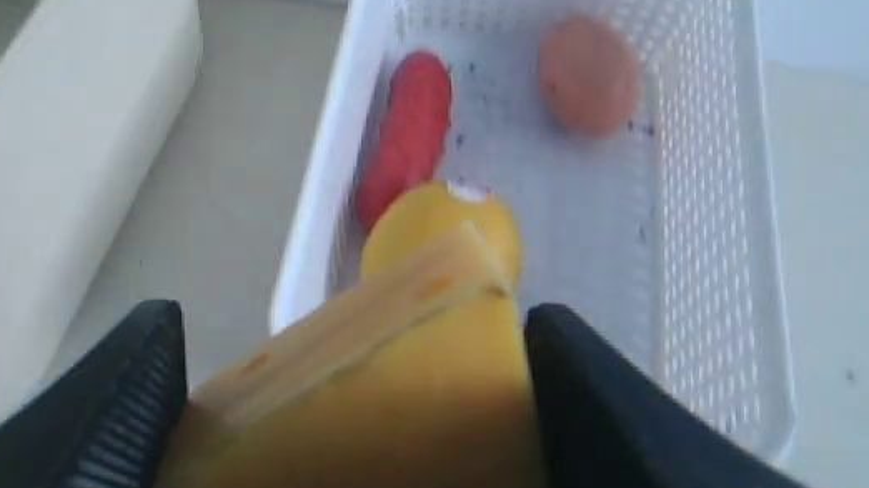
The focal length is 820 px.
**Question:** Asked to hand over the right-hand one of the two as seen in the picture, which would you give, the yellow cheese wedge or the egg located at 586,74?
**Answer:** The egg

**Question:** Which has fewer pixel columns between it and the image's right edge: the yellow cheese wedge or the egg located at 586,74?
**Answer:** The egg

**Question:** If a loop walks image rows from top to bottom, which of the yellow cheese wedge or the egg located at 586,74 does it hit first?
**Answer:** The egg

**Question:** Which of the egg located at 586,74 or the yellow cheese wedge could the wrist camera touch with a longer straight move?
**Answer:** The egg

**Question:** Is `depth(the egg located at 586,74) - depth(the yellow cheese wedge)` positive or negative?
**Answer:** Positive

